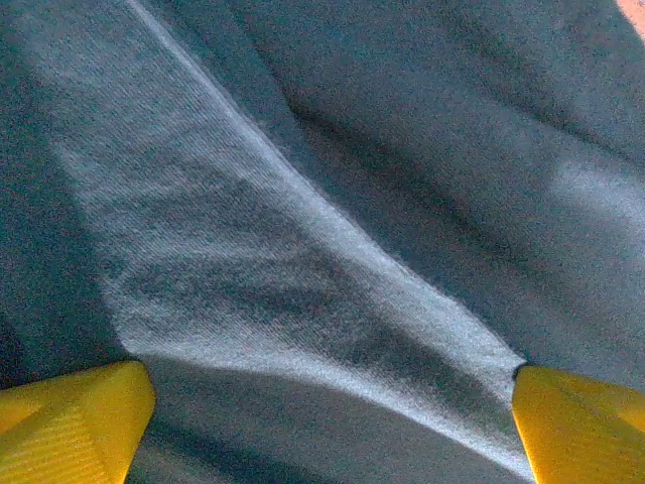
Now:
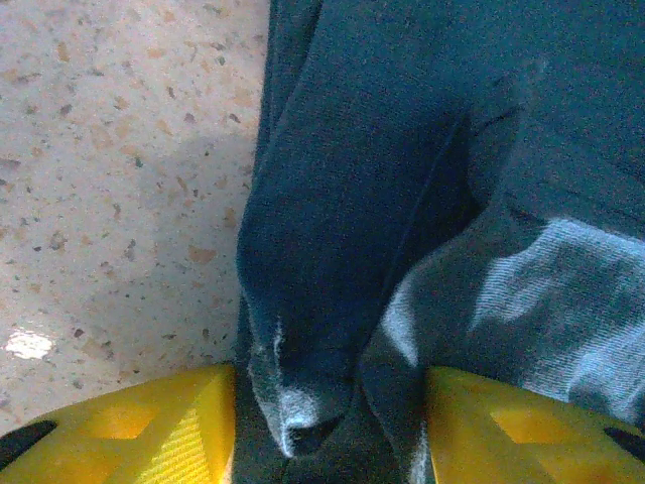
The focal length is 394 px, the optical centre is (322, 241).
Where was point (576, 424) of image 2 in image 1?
on the gripper
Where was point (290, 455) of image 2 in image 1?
out of view
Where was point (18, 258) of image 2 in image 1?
out of view
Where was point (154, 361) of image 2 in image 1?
out of view
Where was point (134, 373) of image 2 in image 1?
out of view
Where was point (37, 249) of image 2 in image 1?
out of view
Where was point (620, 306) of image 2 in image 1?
out of view
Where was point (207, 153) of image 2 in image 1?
out of view
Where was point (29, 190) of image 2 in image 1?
out of view
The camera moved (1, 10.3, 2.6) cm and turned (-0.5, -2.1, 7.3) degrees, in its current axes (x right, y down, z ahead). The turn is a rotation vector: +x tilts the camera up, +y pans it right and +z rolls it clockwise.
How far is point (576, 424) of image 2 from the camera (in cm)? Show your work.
Same point in image 1: it moves with the camera, so can't triangulate
Depth by eye ≈ 6.4 cm
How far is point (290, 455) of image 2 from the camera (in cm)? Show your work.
Same point in image 1: out of view, so can't triangulate
Depth by eye ≈ 7.2 cm
